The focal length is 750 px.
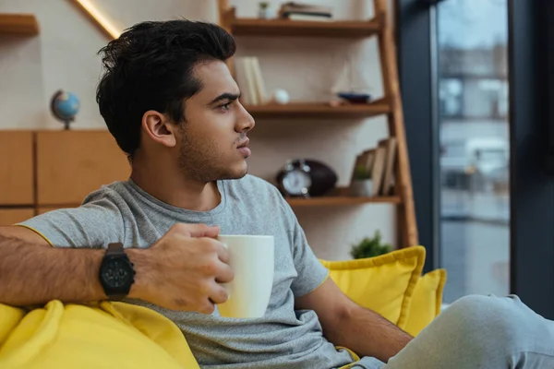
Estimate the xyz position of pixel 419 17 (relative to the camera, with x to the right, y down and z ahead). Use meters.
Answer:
(0.75, -0.88, 3.95)

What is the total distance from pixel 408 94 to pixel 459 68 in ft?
1.21

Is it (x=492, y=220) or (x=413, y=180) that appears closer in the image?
(x=492, y=220)

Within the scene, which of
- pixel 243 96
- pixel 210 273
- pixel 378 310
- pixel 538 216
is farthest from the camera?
pixel 243 96

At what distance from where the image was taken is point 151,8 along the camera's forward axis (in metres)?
3.84

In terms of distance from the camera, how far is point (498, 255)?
332 cm

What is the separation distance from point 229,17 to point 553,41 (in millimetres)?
1471

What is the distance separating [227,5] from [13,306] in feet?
8.72

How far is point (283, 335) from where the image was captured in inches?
58.2

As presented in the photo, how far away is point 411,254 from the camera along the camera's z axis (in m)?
1.84

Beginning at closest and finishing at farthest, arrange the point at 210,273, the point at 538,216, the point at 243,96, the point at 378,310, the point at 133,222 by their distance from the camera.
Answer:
the point at 210,273 < the point at 133,222 < the point at 378,310 < the point at 538,216 < the point at 243,96

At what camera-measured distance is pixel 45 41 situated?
3.78 meters

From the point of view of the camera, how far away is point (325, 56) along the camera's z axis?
3936 millimetres

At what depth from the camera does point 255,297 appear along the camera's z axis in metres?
1.05

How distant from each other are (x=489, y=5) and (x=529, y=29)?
20.8 inches

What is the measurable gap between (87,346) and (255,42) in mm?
2957

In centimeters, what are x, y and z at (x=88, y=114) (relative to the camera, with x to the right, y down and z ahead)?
(-96, -35, 382)

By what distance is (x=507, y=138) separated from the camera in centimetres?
318

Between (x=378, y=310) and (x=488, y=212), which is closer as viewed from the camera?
(x=378, y=310)

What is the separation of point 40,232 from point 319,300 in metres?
0.67

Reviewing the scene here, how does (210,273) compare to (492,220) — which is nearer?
(210,273)

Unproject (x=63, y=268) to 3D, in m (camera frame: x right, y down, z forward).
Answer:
(-0.33, 0.13, 1.16)

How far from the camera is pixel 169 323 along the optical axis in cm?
130
